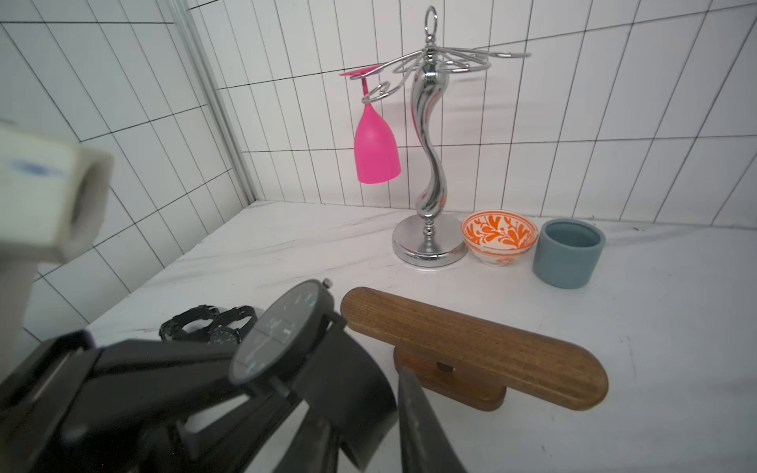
Prompt: If you stood behind the camera looking the way it points, which hand would be on the side of the cup: left or right?
Response: right

Prompt: Seen from the wrist camera, if a straight sideways move brings the gripper against the cup, which side of the cup, right or left, stays untouched?
Response: right

